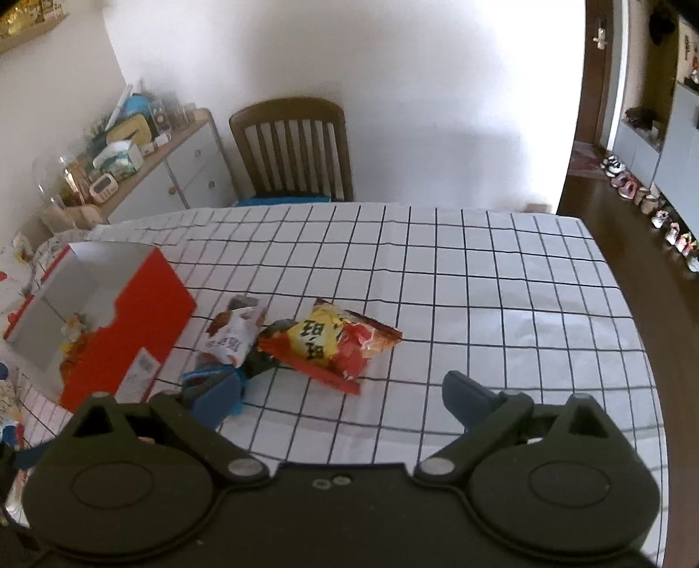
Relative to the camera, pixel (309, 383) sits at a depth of 11.9 in.
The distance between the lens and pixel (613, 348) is 10.3 in.
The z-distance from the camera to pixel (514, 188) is 39.6 in.
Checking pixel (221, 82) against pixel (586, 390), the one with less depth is pixel (586, 390).
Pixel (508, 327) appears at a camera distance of 12.0 in.
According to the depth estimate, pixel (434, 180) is 41.6 in from the camera.
